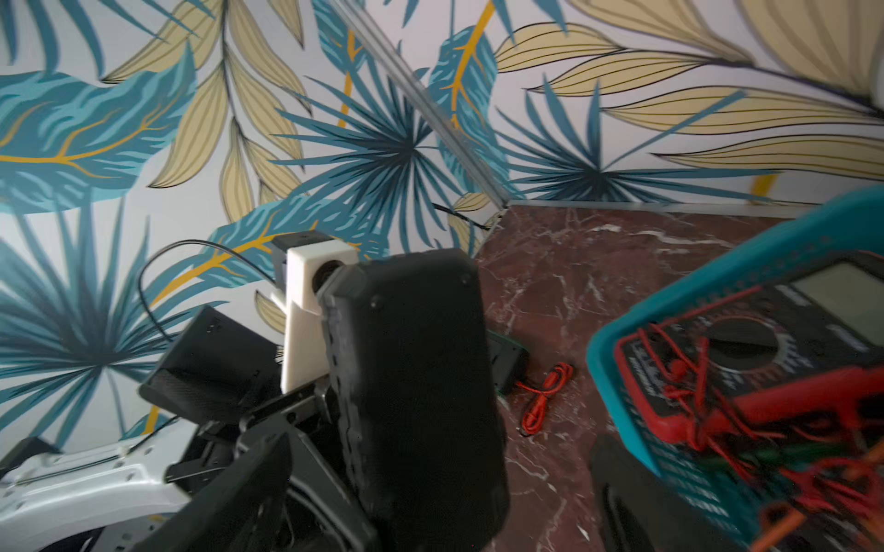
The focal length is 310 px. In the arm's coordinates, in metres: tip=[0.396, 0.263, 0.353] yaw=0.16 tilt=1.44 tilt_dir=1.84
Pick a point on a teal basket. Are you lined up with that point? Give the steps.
Teal basket: pixel (790, 240)
Spot straight below the gripper: (507, 494)
Error right in the image ≈ 0.207 m
Error up in the image ≈ 0.182 m
Image right, in the arm's axes = (cos(yaw), sin(yaw)) = (cos(0.16), sin(0.16)) = (0.987, 0.159)
Image up, in the arm's axes = (-sin(yaw), cos(yaw)) = (-0.159, 0.987)
Move = error right × image right + error up × image up = 0.207 × (0.987, 0.159) + 0.182 × (-0.159, 0.987) = (0.175, 0.213) m
Target = tip + move = (0.396, 0.263) + (0.175, 0.213) = (0.571, 0.476) m
Distance to move = √(0.175² + 0.213²) = 0.276 m
Lined up (within 0.02 m)? 0.276 ≥ 0.02, so no
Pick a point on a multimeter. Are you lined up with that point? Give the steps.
Multimeter: pixel (793, 347)
Spot straight below the gripper: (507, 494)
Error right in the image ≈ 0.147 m
Error up in the image ≈ 0.100 m
Image right, in the arm's axes = (cos(yaw), sin(yaw)) = (cos(0.16), sin(0.16)) = (0.987, 0.159)
Image up, in the arm's axes = (-sin(yaw), cos(yaw)) = (-0.159, 0.987)
Move = error right × image right + error up × image up = 0.147 × (0.987, 0.159) + 0.100 × (-0.159, 0.987) = (0.129, 0.122) m
Target = tip + move = (0.396, 0.263) + (0.129, 0.122) = (0.525, 0.385) m
Distance to move = √(0.129² + 0.122²) = 0.178 m
Lined up (within 0.02 m)? 0.178 ≥ 0.02, so no
